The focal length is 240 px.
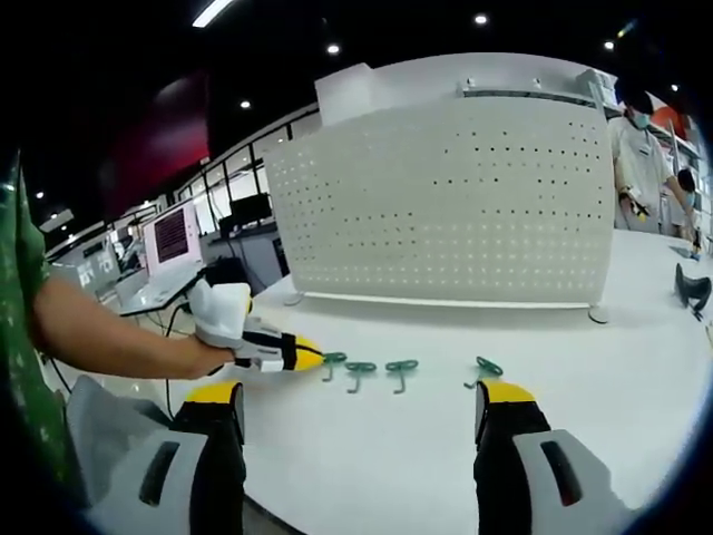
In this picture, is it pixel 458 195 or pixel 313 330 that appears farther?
pixel 313 330

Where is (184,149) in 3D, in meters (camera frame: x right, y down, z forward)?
(-0.495, -0.354, 0.453)

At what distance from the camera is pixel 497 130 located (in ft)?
0.883

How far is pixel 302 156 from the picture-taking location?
17.03 inches

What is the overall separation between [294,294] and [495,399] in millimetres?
582

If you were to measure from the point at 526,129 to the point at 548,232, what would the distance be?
0.566ft

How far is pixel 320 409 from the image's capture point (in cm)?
26.2

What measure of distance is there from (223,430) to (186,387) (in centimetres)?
39.4

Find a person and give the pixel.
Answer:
(637,156)

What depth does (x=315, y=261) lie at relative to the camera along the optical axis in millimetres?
532

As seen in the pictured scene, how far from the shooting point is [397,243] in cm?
43.0

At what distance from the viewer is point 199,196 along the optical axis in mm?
4754

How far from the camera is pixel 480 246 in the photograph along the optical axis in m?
0.364

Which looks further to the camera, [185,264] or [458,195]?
[185,264]

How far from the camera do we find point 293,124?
3307mm

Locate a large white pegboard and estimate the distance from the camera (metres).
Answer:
(446, 201), 0.358 metres

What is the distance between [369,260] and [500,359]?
30.4 centimetres

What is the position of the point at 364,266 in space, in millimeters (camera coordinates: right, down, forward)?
(10, -18, 482)
